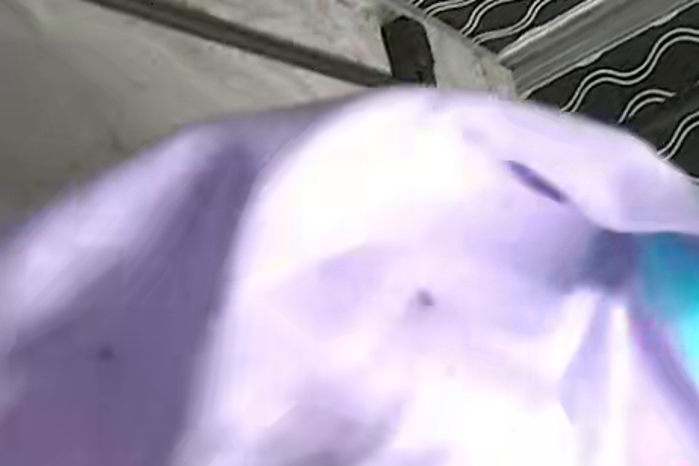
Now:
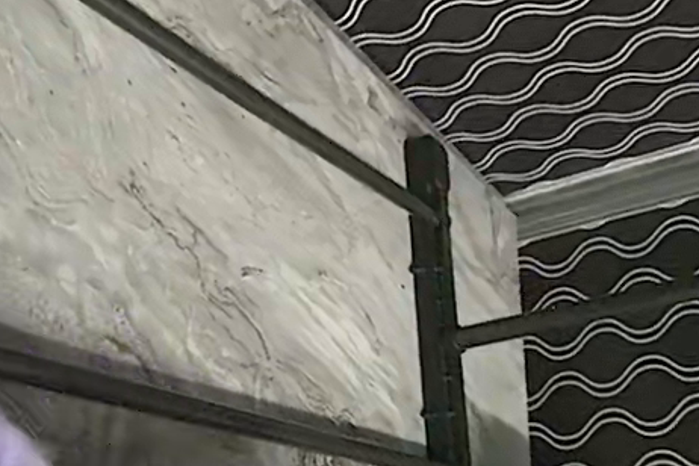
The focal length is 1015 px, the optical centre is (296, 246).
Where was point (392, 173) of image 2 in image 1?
[374, 62]
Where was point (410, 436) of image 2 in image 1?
hidden
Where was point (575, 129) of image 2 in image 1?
out of view
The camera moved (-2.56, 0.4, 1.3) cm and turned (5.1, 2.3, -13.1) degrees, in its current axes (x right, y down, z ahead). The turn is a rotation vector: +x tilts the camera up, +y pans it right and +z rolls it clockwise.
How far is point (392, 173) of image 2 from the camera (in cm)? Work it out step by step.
Match in image 1: (374, 62)
Lens distortion: small, but non-square pixels can throw off triangulation
Depth by eye: about 79.1 cm
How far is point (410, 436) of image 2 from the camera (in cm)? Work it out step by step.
Match in image 1: hidden, so can't triangulate
Depth by eye: about 72.3 cm
